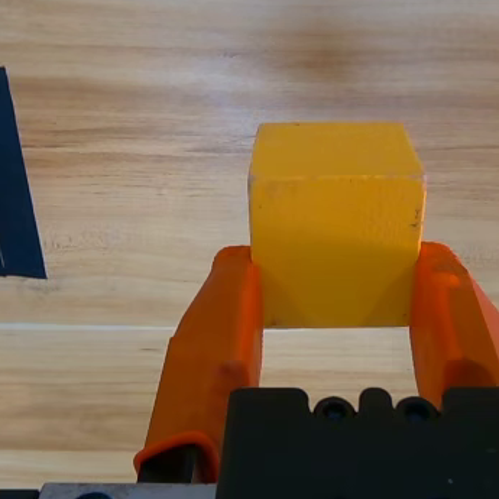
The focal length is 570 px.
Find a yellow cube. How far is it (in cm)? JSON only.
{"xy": [334, 185], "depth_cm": 12.5}
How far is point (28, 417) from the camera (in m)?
0.319
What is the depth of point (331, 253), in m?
0.134
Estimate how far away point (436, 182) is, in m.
0.257
